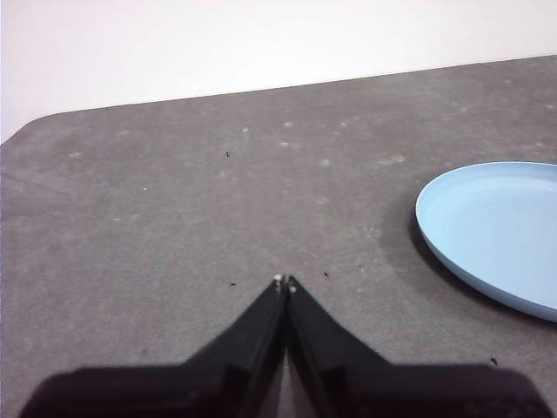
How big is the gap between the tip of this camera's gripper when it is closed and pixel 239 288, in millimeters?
178

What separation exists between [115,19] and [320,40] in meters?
0.35

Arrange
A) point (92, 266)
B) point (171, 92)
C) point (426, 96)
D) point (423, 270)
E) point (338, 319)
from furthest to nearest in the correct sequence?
point (171, 92) → point (426, 96) → point (92, 266) → point (423, 270) → point (338, 319)

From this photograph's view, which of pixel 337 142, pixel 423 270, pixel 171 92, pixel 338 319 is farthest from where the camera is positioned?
pixel 171 92

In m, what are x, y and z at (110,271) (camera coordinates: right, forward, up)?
(-0.146, 0.332, -0.051)

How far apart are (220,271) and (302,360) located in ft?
0.78

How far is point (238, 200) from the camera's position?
41.4 cm

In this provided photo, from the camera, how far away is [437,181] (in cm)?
36.9

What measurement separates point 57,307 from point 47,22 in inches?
21.68

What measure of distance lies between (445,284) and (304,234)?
124mm

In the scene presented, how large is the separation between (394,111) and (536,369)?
17.67 inches

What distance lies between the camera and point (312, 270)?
1.036ft

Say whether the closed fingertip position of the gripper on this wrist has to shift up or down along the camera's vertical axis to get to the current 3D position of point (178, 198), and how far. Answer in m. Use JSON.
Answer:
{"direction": "up", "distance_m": 0.038}

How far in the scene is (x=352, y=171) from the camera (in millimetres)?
454

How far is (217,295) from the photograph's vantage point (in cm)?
30.0

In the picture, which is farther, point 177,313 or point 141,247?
point 141,247

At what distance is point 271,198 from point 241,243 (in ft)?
0.26

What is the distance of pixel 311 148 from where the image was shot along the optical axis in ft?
1.69

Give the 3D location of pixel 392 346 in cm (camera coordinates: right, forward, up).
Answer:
(6.8, 25.2, -8.7)

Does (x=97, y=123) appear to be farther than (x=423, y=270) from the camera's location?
Yes

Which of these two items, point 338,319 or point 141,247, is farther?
point 141,247

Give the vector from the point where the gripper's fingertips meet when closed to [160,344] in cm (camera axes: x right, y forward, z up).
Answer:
(-8.3, 13.2, -6.3)

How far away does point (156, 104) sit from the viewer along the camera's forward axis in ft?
2.37

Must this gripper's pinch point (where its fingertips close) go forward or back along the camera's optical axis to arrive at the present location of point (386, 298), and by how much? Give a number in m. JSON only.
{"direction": "forward", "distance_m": 0.153}

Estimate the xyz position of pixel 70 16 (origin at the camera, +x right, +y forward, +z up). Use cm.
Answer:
(-34.7, 64.2, 31.4)

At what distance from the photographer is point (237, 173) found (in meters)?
0.47

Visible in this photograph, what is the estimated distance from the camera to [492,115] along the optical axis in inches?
22.13
